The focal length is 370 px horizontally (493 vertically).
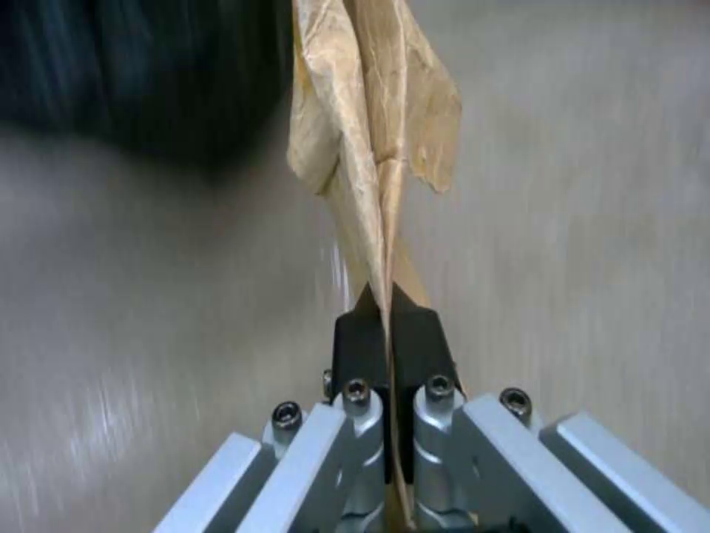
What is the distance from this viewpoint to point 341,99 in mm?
115

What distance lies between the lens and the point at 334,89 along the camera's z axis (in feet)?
0.377
